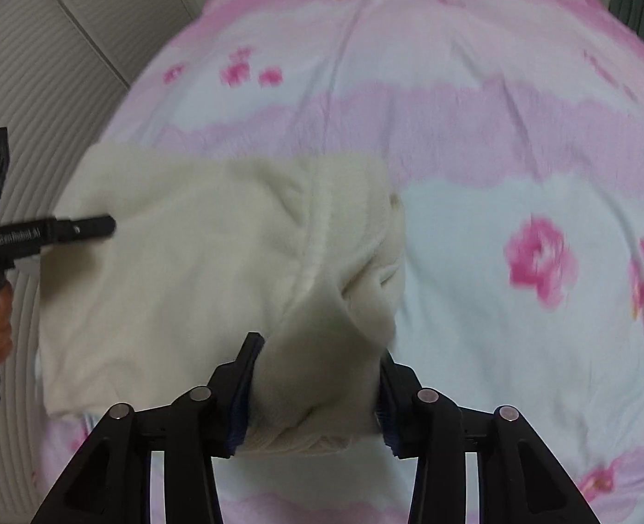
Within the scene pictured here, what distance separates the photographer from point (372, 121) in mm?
248

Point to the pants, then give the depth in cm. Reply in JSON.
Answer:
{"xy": [201, 261], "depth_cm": 17.9}

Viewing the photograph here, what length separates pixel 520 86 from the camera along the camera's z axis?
0.21 metres

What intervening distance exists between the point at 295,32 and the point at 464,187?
345 mm

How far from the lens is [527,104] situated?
20.6cm

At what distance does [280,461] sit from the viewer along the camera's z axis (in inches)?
6.94

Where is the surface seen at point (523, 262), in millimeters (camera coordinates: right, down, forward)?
(147, 0, 171)

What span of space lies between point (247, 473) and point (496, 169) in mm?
323

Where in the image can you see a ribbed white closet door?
(35, 62)

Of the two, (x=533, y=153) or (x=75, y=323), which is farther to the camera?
(x=533, y=153)

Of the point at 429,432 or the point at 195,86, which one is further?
the point at 195,86

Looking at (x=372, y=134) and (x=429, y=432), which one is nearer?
(x=429, y=432)

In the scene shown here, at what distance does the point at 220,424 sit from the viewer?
6.6 cm

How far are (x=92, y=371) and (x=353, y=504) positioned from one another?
0.23 m

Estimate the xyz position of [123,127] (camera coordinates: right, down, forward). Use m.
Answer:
(-0.344, -0.235, 0.367)

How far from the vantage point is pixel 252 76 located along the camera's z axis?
0.982 feet

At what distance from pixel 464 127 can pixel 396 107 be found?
0.227 feet

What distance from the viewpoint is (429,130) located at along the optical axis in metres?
0.23

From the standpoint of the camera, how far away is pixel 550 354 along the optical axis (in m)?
0.14
